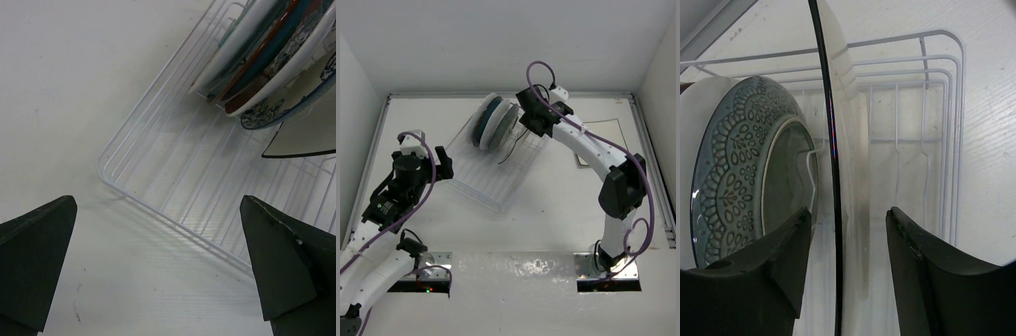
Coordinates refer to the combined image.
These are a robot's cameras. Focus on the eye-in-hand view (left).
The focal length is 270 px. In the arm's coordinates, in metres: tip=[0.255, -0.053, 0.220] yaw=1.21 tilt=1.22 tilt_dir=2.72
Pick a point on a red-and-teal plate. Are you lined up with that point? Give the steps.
Red-and-teal plate: at (266, 49)
Where the gripper would land if lowered vertically: (134, 239)
Offset right in the image ~ 0.119 m
Offset up in the image ~ 0.177 m
Image right, in the arm's axes = (cos(yaw), sin(yaw)) = (cos(1.21), sin(1.21)) = (0.353, 0.936)
Image up, in the arm's axes = (-sin(yaw), cos(yaw)) = (-0.936, 0.353)
Move = offset right * image right + offset up * image up = 0.119 * (0.353, 0.936) + 0.177 * (-0.936, 0.353) = (-0.124, 0.174) m
New position = tip + move = (0.255, -0.053) + (-0.124, 0.174) = (0.131, 0.121) m
Length of the move = sqrt((-0.124)**2 + 0.174**2) = 0.214 m
Lined up (within 0.02 m)? 0.214 >= 0.02, so no
